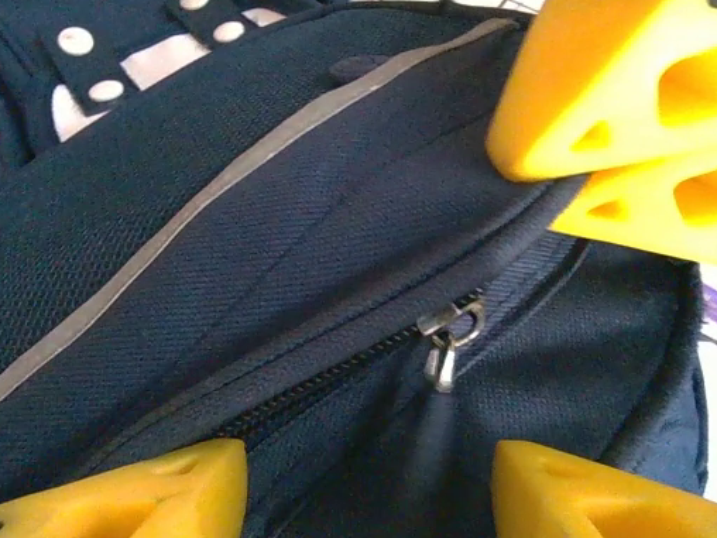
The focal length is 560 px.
So which is further, the surface at column 88, row 110 or the surface at column 688, row 342?
surface at column 88, row 110
Find the distance between the surface at column 81, row 496 and the camera. Use millimetres. Leave out the unit.
71
Say the depth of the surface at column 666, row 50. Use millimetres. Leave out the unit.
73
What is the true 3D distance from the surface at column 688, row 342 to the surface at column 88, row 110, in millimetres? Leave out the unit.
222
distance from camera to the surface at column 579, row 187, in millimetres? Leave out the unit.
89
How long would a straight line from the surface at column 579, row 187 to the surface at column 633, row 24 be, in millimetres? Leave out the unit.
25
Which is closer to the camera if you compare the surface at column 613, row 432 and the surface at column 633, row 24?
surface at column 633, row 24
